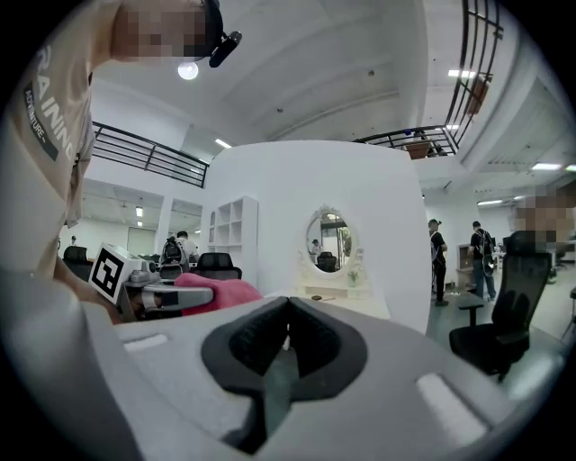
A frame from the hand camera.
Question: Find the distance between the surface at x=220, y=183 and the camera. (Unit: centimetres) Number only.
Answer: 287.3

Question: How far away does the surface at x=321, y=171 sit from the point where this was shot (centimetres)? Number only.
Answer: 154.4

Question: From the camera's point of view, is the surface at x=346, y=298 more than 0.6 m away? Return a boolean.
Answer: true

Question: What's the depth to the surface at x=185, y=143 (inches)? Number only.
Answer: 129.9

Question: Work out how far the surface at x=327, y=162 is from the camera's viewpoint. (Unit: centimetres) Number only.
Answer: 152.4

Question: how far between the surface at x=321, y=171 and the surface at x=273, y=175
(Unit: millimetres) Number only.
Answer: 778

